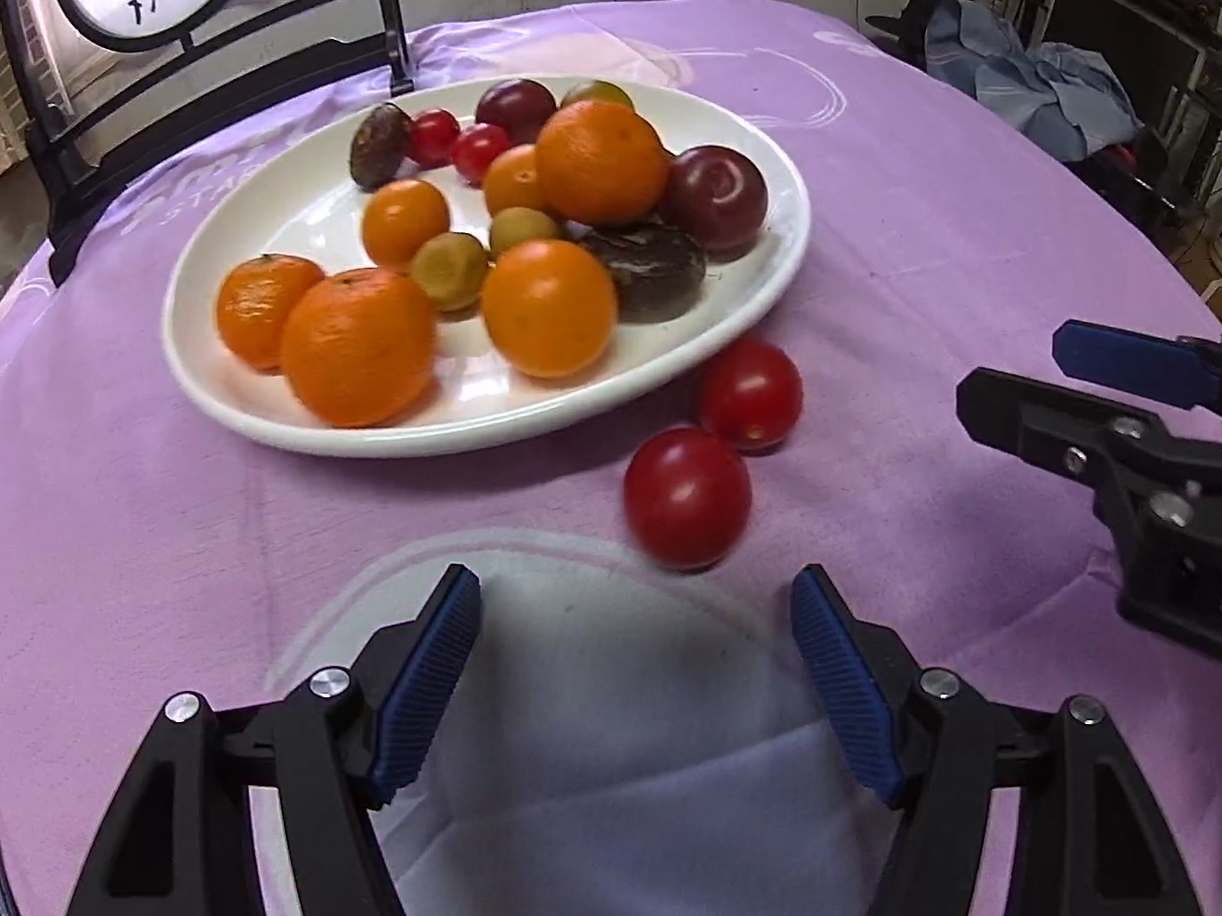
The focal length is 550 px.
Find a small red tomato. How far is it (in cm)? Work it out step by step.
Position in the image: (684, 487)
Edges: (637, 449), (733, 545)
Apparent size = √((733 − 637)² + (545 − 449)²) = 136 px
Real size ≈ 3.0 cm
Distance from the camera = focal length × real size / apparent size = 550 × 3.0 / 136 = 12.1 cm
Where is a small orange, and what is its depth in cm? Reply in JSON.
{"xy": [357, 347], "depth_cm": 12.3}
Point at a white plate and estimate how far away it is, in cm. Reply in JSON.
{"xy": [303, 206], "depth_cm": 21.2}
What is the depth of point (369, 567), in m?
0.129
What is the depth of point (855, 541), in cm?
13.3
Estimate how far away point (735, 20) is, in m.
0.390
